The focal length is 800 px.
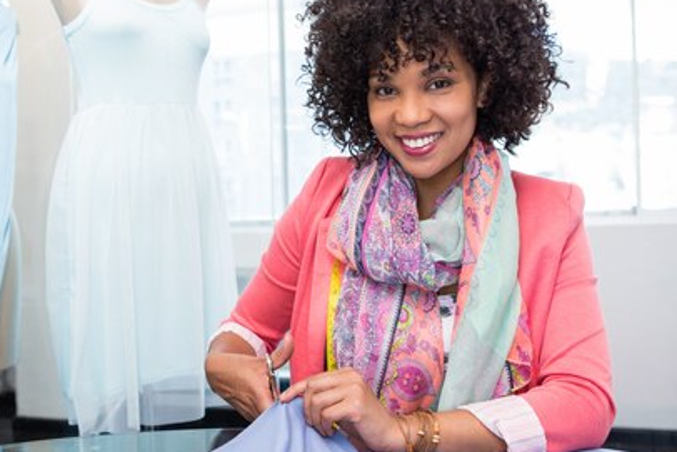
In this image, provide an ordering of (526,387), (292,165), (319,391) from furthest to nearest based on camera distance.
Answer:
(292,165) > (526,387) > (319,391)

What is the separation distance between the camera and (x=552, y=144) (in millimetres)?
3453

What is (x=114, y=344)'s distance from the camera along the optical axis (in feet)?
7.16

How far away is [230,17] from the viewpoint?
361 centimetres

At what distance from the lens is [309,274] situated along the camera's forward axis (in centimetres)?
145

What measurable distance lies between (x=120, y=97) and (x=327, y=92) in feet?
2.98

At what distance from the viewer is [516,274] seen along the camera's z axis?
1.26 meters

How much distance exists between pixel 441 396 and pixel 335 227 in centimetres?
34

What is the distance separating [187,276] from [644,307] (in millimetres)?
1834

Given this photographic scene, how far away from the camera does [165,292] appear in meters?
2.24

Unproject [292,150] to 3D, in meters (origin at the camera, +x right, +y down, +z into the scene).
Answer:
(-0.19, -0.31, 3.25)

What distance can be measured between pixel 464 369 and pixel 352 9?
61 cm

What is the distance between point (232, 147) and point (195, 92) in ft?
4.30

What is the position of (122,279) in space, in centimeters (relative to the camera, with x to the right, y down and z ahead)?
(-60, 15, 218)

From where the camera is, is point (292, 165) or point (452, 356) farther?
point (292, 165)

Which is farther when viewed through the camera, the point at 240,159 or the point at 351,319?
the point at 240,159

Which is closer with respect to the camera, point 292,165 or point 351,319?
point 351,319

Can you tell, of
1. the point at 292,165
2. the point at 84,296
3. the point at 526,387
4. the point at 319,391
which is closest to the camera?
the point at 319,391

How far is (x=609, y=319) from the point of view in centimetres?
320

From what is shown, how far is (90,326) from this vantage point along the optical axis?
85.7 inches

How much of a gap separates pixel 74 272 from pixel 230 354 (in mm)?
966

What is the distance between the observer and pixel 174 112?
2241 millimetres

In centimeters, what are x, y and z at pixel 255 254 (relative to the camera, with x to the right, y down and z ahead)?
(-36, 12, 343)
